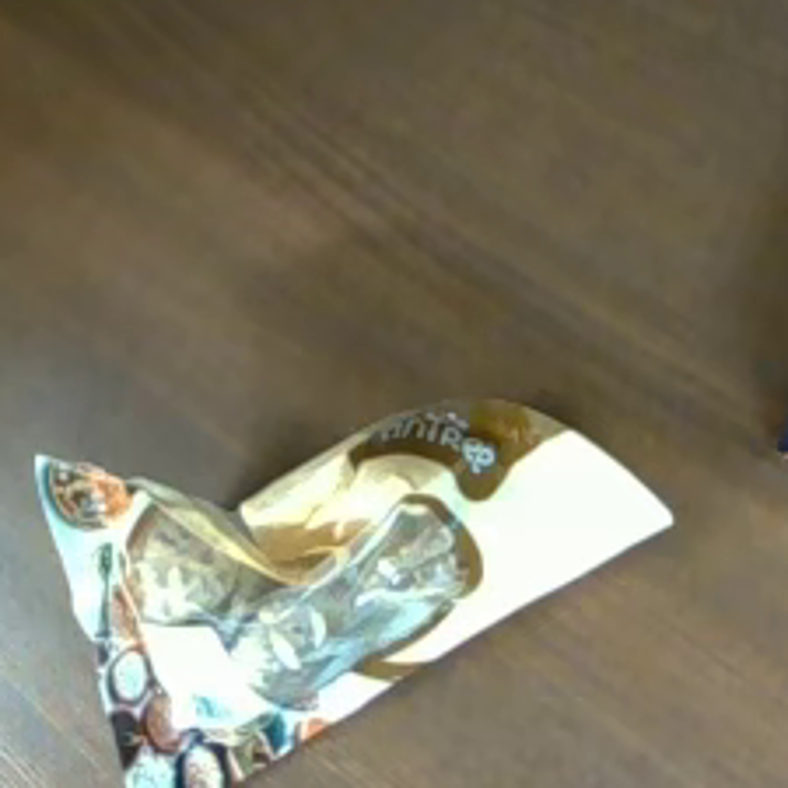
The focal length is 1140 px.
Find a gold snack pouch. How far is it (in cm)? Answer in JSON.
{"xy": [330, 586], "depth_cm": 39.1}
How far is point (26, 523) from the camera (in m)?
0.466
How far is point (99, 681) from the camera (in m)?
0.410
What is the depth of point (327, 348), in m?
0.459
